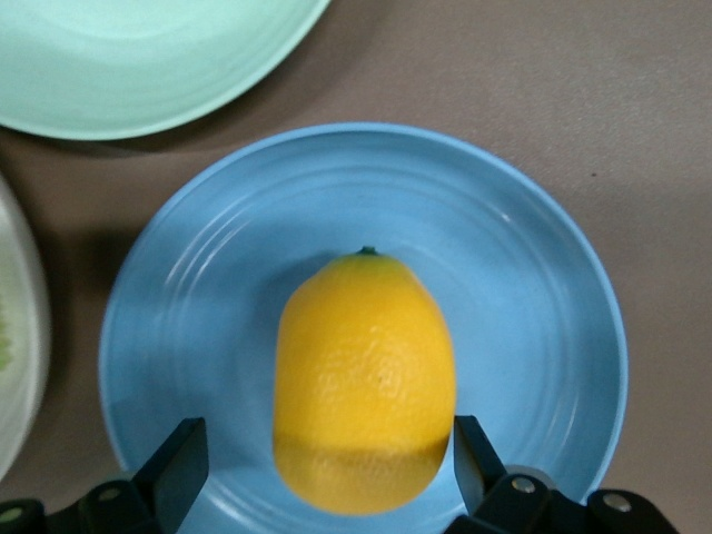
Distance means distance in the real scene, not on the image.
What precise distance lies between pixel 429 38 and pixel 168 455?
16.7 centimetres

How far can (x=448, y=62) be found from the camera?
0.16 meters

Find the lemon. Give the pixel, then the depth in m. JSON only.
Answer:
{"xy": [365, 384], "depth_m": 0.119}

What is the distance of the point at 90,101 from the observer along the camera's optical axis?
14.9 centimetres

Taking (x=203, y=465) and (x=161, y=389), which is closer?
(x=203, y=465)

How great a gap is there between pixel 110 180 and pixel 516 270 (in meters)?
0.16

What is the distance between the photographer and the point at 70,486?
0.20 meters

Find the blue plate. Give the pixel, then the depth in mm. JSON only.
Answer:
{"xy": [534, 289], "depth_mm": 161}

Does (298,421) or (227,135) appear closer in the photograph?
(298,421)

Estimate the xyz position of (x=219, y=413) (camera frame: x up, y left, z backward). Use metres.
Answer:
(-0.060, 0.058, -0.178)

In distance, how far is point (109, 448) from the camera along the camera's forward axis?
0.20 m

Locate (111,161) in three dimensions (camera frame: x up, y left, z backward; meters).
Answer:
(0.043, 0.099, -0.171)

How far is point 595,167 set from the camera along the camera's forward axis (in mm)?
167

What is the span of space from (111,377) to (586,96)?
0.21m

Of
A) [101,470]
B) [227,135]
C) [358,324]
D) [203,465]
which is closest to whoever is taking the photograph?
[358,324]

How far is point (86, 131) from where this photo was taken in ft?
0.47

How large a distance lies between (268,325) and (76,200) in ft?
0.31

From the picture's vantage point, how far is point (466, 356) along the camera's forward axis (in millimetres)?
171

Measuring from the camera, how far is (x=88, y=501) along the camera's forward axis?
0.332 ft
